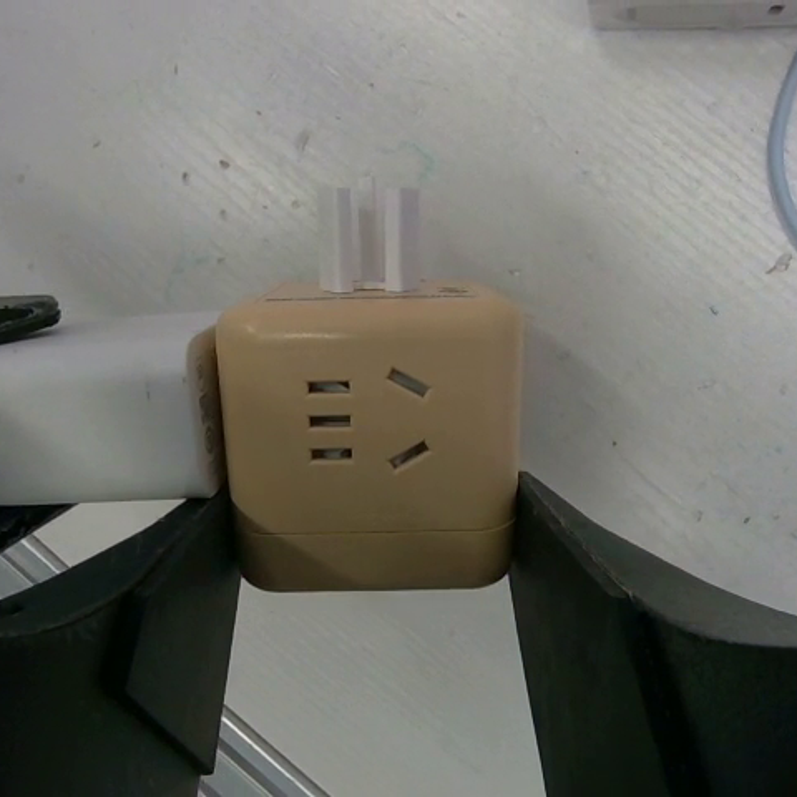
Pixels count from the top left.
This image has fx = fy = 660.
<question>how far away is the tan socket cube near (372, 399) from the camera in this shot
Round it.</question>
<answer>12 centimeters</answer>
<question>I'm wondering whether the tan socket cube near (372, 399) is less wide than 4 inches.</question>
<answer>yes</answer>
